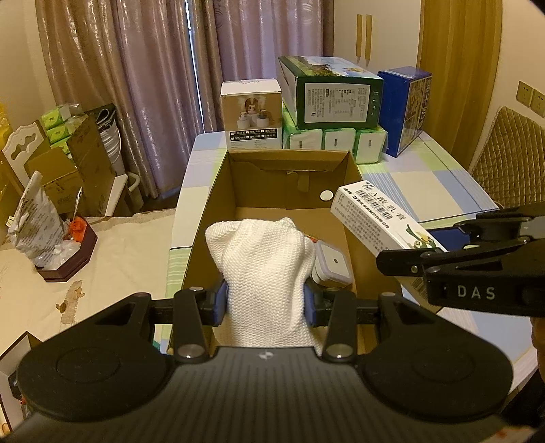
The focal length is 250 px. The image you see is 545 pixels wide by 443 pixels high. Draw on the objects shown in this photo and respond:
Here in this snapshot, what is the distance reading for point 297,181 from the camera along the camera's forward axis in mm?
451

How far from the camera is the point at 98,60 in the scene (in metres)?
1.058

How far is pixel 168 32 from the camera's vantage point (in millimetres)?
1081

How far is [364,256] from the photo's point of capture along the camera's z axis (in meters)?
0.332

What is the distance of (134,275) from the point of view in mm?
710

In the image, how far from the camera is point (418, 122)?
0.676 meters

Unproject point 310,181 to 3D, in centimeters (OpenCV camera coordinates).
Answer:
(7.9, -6.2, 45.1)

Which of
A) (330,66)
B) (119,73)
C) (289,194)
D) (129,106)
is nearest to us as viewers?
(289,194)

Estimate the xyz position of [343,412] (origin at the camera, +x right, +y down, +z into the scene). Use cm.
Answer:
(1.6, 4.0, 3.9)

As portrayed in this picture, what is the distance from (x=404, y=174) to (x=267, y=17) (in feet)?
3.887

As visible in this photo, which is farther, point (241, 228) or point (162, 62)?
point (162, 62)

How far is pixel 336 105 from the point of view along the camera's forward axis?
1.668 feet

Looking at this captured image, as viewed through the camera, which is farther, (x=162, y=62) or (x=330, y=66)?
(x=162, y=62)

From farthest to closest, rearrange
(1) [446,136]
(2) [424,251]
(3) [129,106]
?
(3) [129,106] > (1) [446,136] > (2) [424,251]

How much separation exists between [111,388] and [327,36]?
1678mm

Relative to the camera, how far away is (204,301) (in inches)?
4.14

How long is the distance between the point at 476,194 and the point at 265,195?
575 mm

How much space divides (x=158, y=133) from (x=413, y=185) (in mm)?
1517

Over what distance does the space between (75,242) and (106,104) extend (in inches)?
40.68

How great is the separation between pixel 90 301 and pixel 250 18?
1538 mm

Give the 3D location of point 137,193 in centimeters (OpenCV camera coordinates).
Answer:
(-84.2, -14.8, 150.6)

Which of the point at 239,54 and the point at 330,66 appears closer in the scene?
the point at 330,66

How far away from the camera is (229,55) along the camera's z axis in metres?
1.254
